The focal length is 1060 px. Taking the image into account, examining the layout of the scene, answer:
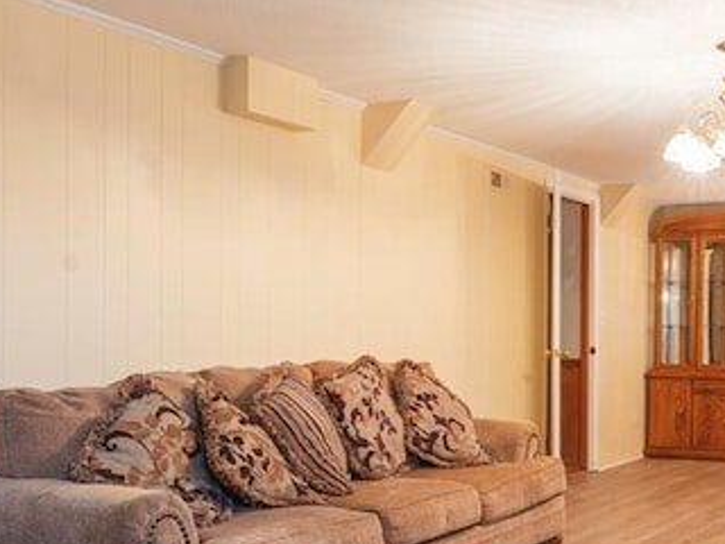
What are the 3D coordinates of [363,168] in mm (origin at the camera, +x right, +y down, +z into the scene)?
(11, -506, 5252)

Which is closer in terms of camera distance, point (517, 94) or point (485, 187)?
point (517, 94)

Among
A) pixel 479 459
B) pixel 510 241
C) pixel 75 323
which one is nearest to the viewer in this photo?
pixel 75 323

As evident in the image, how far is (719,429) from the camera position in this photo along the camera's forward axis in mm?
8025

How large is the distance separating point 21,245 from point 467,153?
305 centimetres

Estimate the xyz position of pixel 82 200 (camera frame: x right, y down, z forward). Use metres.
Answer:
(-0.97, -0.25, 3.87)

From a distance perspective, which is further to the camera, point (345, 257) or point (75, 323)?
point (345, 257)

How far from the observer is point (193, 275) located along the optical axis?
4301 mm

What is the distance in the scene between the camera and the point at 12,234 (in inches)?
143

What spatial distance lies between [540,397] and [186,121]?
3.47 meters

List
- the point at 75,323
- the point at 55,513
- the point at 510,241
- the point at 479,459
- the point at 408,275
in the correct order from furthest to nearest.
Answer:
the point at 510,241 > the point at 408,275 > the point at 479,459 > the point at 75,323 > the point at 55,513

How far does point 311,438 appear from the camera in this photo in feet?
12.8

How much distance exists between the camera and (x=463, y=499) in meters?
4.00

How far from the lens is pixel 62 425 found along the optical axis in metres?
3.39

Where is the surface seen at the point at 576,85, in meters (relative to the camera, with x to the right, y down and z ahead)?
(0.95, -0.83, 4.64)

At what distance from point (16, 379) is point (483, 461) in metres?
2.06

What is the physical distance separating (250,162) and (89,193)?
2.84 ft

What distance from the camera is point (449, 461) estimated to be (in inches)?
181

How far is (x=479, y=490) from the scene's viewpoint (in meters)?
4.17

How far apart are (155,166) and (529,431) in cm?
205

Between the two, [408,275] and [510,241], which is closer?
[408,275]

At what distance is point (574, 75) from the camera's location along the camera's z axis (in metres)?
4.47

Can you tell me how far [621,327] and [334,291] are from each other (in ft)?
12.0
